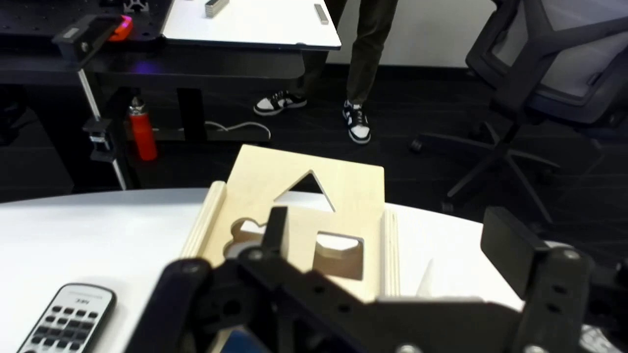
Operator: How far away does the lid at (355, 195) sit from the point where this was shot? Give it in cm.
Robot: Maybe 29.0 cm.
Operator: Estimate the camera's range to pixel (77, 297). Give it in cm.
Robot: It's about 31.1 cm away.
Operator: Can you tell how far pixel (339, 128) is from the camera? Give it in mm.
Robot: Looks like 1782 mm.
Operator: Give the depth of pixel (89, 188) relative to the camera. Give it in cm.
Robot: It's 54.3 cm away.
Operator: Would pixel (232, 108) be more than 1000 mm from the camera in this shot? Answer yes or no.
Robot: yes
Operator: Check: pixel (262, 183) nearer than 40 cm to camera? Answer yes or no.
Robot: yes
